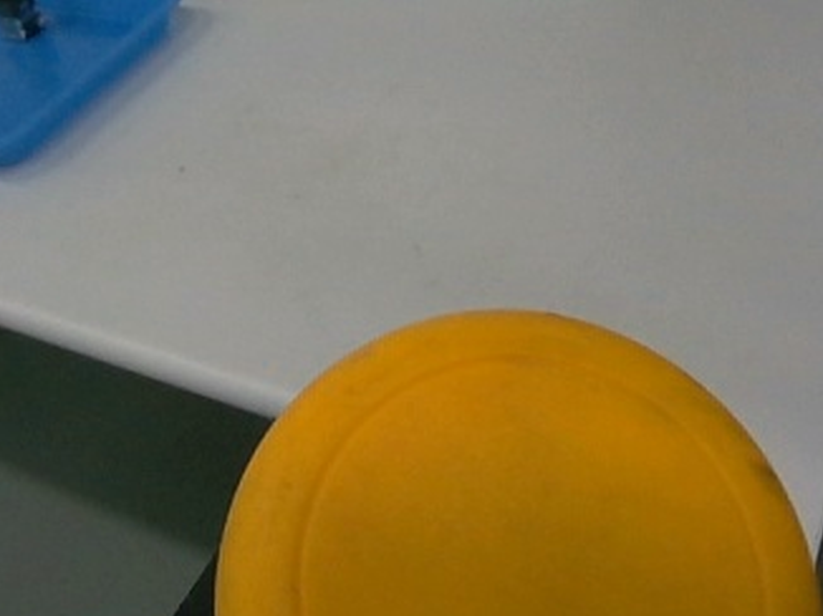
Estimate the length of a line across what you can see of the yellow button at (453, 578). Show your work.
True span ≈ 4.0 cm
Edges: (215, 578), (816, 578)
Span in pixels = 816 − 215 = 601 px
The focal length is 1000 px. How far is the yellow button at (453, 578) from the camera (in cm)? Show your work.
Distance = focal length × true span / span in pixels = 1000 × 4.0 / 601 = 6.7 cm
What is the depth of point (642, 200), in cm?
60.7
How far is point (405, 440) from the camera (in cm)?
6.9
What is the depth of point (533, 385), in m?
0.071
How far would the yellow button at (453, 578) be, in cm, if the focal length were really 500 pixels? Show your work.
Distance = focal length × true span / span in pixels = 500 × 4.0 / 601 = 3.3 cm
